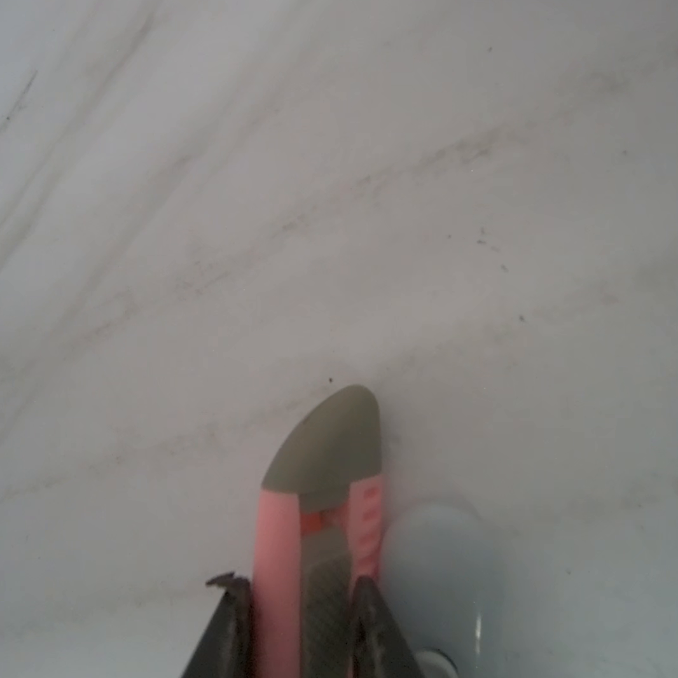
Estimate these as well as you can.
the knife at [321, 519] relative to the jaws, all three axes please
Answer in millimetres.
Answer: Right: 4 mm, then up: 19 mm, then forward: 5 mm
